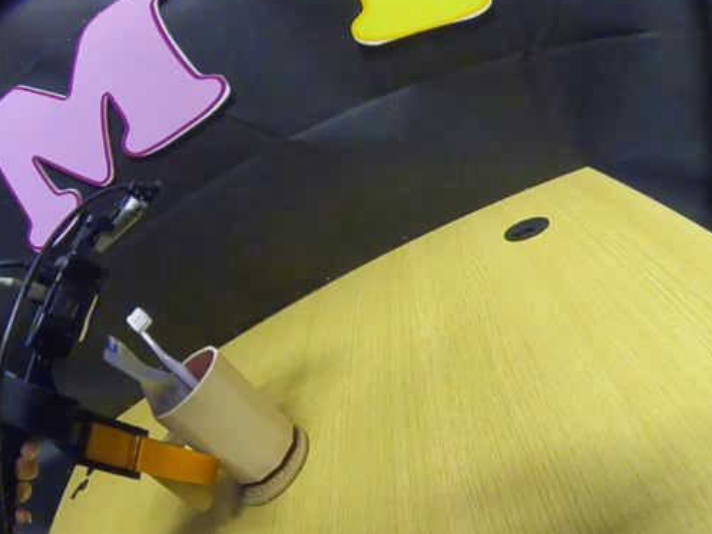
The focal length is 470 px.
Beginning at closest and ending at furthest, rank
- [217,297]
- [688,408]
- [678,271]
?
[688,408] → [678,271] → [217,297]

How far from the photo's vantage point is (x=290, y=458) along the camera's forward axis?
34.6 centimetres

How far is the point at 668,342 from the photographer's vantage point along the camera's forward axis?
24.4 cm

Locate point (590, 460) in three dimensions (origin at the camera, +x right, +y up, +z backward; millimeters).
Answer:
(124, -117, -204)

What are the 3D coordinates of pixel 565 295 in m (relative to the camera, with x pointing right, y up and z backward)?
(0.172, -0.023, -0.354)

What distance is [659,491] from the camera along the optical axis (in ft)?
0.53

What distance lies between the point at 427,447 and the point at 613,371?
0.14 metres

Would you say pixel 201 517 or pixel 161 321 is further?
pixel 161 321

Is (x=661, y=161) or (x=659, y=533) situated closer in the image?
(x=659, y=533)

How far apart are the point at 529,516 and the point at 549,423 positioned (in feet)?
0.23

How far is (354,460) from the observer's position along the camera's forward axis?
1.041ft

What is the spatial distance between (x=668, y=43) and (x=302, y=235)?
1.827 feet

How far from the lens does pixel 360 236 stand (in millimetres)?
640

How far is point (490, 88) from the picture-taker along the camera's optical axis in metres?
0.52

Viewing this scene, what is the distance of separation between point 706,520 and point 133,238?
0.69 m

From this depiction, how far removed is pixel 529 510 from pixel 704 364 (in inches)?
5.86

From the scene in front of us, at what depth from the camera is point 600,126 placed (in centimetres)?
53.3

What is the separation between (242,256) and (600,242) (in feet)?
1.51

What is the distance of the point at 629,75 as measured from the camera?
0.47 meters

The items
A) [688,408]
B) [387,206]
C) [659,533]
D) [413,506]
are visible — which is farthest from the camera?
[387,206]

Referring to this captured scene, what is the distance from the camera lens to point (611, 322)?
293 mm

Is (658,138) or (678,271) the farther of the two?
(658,138)

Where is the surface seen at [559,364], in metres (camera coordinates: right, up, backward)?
(0.139, -0.074, -0.286)
